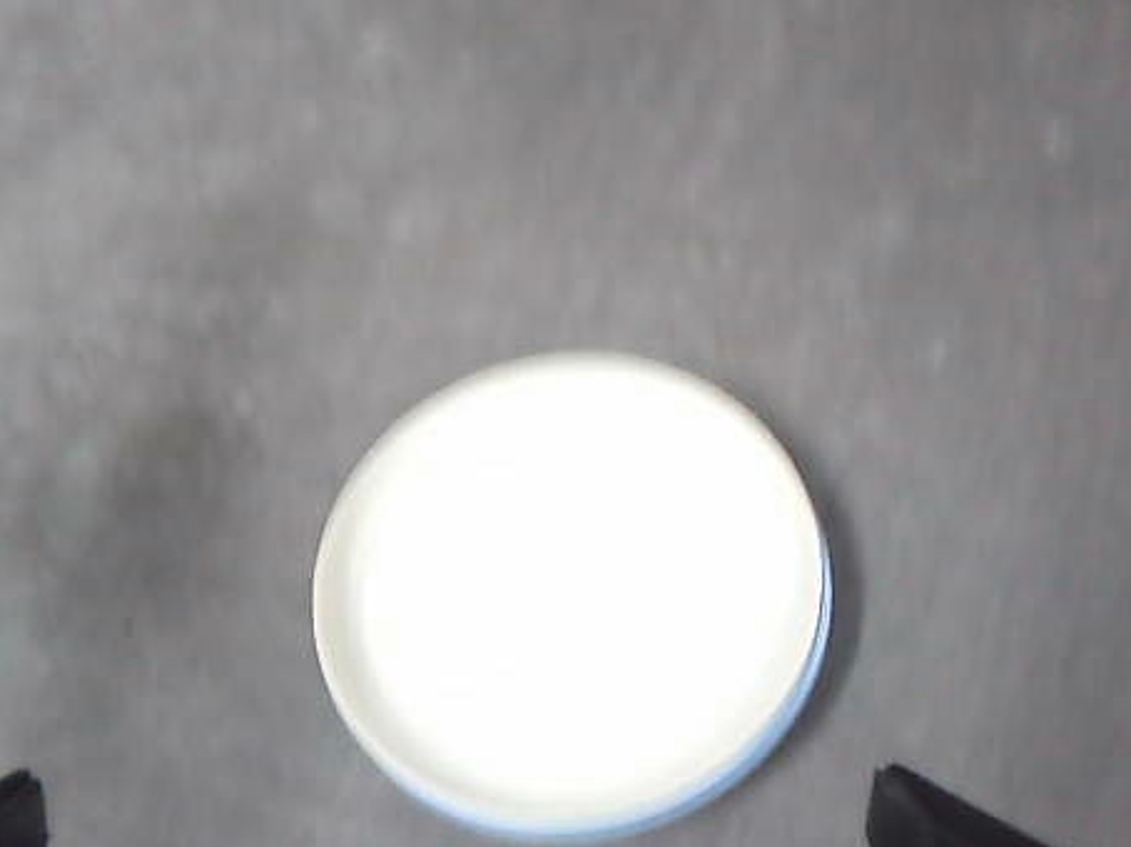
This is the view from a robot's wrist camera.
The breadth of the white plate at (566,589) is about 21.2 centimetres.
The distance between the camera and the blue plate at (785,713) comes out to 40.4 centimetres.
